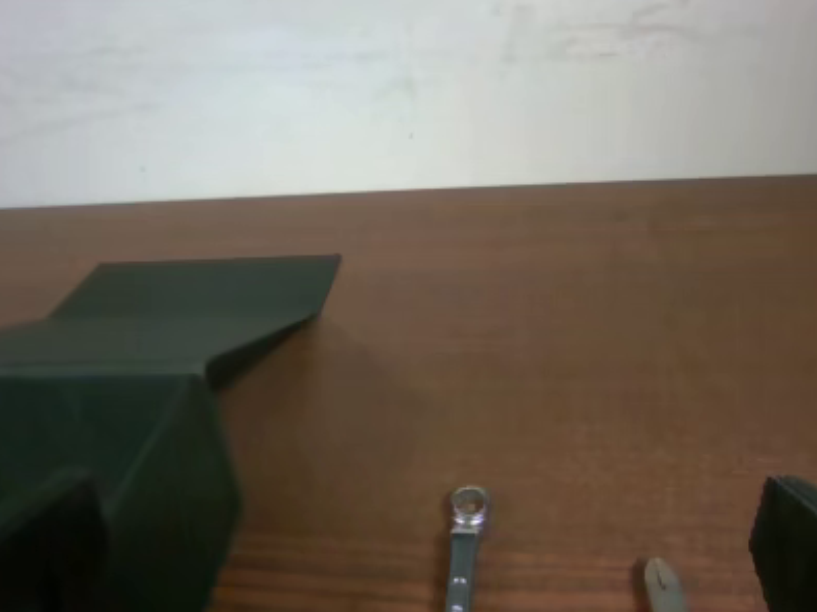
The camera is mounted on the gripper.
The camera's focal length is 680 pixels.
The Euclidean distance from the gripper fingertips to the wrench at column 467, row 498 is 9.1 inches.
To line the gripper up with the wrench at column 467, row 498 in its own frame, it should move 0.7 inches right and 6.2 inches down.
